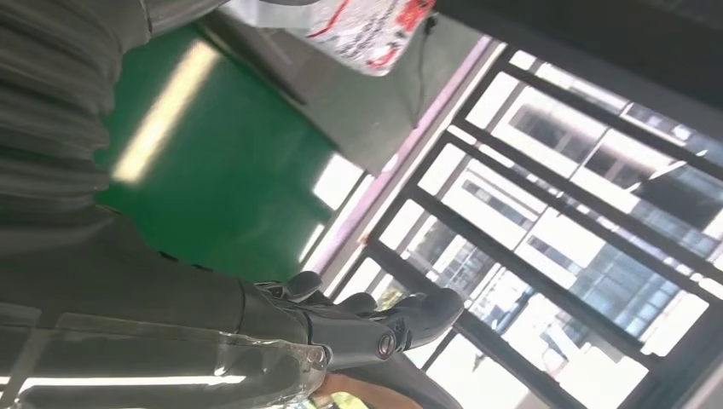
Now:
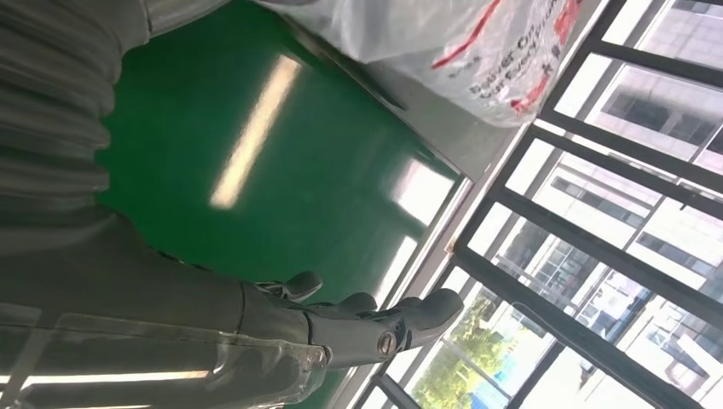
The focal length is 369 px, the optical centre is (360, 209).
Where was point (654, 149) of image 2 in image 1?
[545, 165]
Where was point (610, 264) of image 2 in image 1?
[504, 264]
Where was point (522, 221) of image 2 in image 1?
[432, 219]
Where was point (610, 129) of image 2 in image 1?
[513, 143]
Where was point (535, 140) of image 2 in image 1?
[448, 144]
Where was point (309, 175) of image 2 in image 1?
[215, 158]
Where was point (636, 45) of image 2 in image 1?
[537, 72]
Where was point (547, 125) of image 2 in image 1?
[460, 133]
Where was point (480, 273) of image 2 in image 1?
[391, 265]
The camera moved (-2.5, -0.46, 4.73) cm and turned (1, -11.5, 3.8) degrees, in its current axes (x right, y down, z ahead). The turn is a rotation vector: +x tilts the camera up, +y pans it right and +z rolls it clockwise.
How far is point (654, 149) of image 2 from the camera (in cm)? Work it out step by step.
Same point in image 1: (545, 165)
Lens distortion: small
Corrected for the turn = (545, 165) rotated by (-1, 11.5, -3.8) degrees = (645, 150)
Shift in x = 645 - 654 = -9 px, too small to triangulate
Estimated depth ≈ 216.4 cm
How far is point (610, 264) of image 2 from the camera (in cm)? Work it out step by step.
Same point in image 1: (504, 264)
Lens distortion: small
Corrected for the turn = (504, 264) rotated by (-1, 11.5, -3.8) degrees = (603, 264)
Shift in x = 603 - 610 = -7 px, too small to triangulate
Estimated depth ≈ 215.4 cm
